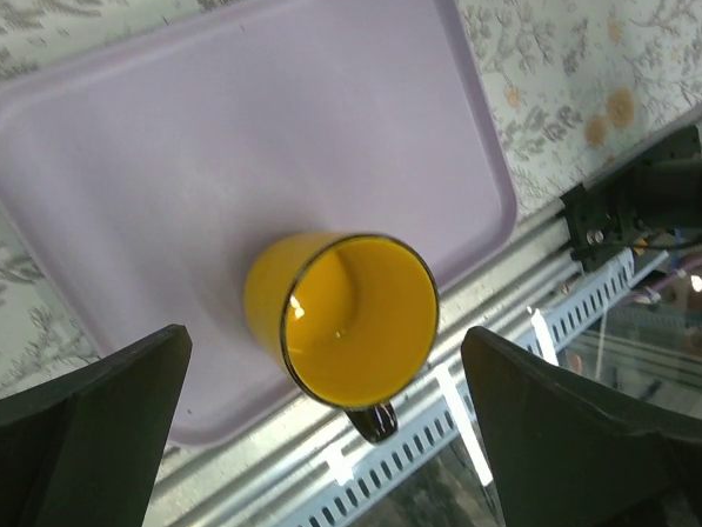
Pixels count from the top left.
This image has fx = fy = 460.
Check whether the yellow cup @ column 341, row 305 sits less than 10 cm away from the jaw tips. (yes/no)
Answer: No.
